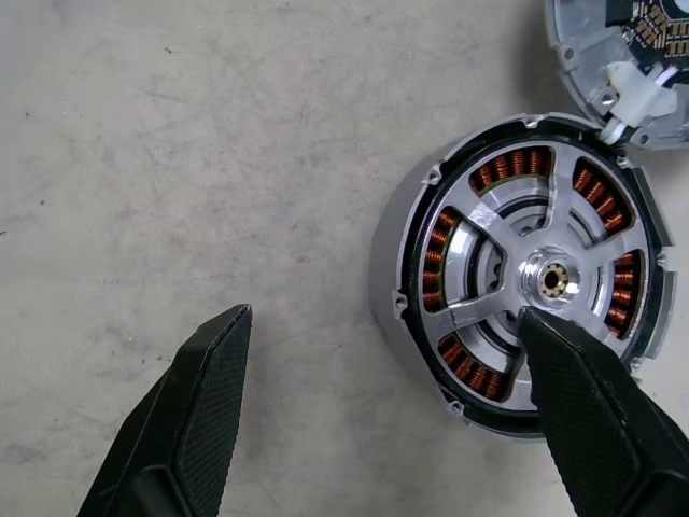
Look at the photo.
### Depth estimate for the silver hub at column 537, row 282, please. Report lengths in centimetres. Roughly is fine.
Approximately 12 centimetres.

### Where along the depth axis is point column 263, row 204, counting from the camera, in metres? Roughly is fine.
Point column 263, row 204 sits about 0.12 metres away.

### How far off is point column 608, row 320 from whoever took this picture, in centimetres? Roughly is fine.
Roughly 13 centimetres from the viewpoint.

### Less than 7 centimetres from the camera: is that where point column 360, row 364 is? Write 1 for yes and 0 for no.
0

